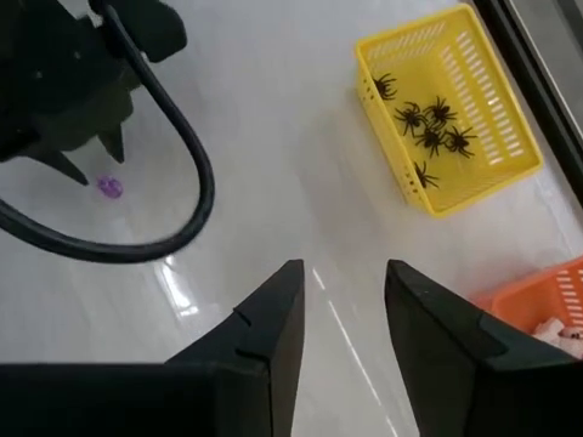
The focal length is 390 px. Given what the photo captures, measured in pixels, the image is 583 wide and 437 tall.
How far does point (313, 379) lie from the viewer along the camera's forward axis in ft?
1.083

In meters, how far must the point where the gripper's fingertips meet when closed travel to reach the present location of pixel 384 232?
0.250

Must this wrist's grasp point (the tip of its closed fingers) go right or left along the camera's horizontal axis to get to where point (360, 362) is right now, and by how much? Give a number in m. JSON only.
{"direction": "right", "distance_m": 0.042}

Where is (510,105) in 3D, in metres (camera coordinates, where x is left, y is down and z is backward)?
(-0.183, -0.095, -0.317)

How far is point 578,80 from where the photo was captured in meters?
1.396

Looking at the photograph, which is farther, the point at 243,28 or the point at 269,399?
the point at 243,28

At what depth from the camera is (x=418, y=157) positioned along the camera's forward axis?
35.5cm

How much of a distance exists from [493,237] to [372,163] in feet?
0.447

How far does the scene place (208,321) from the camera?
32.6cm

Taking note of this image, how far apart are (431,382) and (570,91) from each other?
1728 millimetres

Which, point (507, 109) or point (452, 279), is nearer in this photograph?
point (507, 109)

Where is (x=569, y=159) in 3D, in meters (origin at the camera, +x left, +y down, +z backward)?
(-0.273, -0.058, -0.369)

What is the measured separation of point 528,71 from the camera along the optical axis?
14.56 inches

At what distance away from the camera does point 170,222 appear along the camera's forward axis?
330mm

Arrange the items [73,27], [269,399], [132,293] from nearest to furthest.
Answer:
1. [269,399]
2. [73,27]
3. [132,293]

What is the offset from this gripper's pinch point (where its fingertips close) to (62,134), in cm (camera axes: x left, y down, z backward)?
(13.3, -6.1, -9.8)

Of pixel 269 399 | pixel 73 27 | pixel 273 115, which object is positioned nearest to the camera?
pixel 269 399

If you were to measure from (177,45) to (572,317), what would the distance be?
405mm

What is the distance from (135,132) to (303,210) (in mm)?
153

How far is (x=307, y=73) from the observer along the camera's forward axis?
35.6 centimetres

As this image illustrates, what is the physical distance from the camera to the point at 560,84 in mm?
1385

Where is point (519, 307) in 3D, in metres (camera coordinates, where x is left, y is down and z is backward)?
(-0.212, 0.083, -0.353)

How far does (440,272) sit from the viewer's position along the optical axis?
0.352m

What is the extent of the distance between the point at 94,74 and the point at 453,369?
20.2cm

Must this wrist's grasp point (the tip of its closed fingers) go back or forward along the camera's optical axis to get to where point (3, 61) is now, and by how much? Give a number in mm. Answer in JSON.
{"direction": "forward", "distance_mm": 83}

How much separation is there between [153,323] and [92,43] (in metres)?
0.210
